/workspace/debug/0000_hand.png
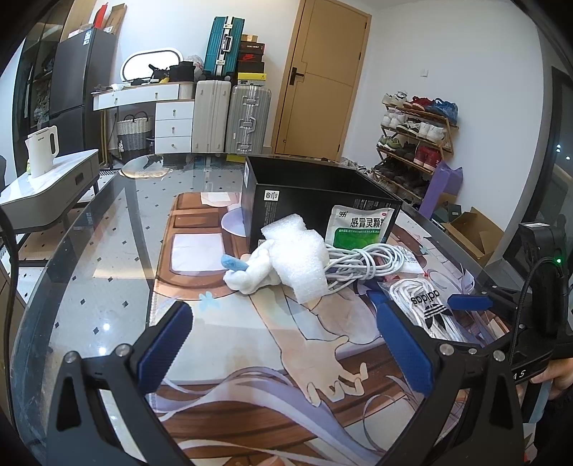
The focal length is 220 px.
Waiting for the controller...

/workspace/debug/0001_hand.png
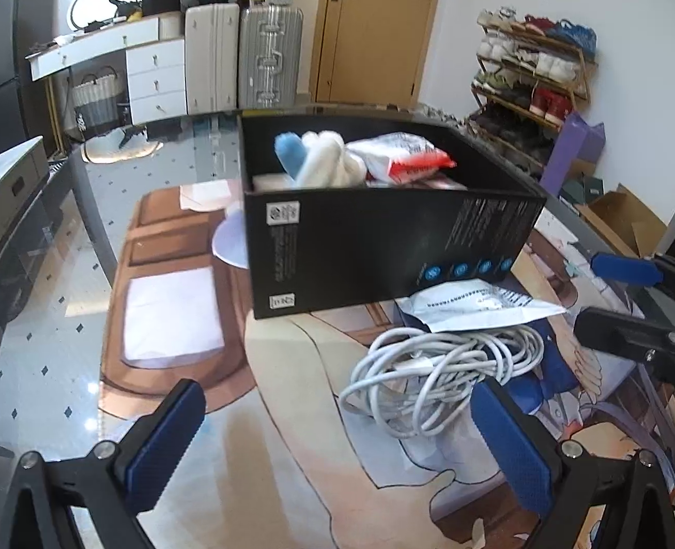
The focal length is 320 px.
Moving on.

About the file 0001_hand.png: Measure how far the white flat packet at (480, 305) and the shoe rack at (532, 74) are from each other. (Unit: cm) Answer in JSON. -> {"result_cm": 163.3}
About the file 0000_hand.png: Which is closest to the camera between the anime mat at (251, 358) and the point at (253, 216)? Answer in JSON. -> {"result": "anime mat at (251, 358)"}
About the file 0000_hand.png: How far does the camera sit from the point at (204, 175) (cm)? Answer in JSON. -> {"result_cm": 41.4}
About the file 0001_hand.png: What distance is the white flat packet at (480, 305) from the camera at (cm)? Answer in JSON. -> {"result_cm": 15.3}
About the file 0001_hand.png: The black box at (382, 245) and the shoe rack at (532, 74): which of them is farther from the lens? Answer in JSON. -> {"result": "shoe rack"}
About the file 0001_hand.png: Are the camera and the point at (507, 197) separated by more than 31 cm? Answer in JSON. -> {"result": false}
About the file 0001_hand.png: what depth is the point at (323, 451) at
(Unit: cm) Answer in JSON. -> {"result_cm": 11.7}
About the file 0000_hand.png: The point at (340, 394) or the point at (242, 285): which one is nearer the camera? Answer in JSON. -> {"result": "point at (340, 394)"}
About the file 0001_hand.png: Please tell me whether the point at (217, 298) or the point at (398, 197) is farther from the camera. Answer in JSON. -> {"result": "point at (217, 298)"}
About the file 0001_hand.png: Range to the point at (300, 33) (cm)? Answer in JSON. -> {"result_cm": 138.8}
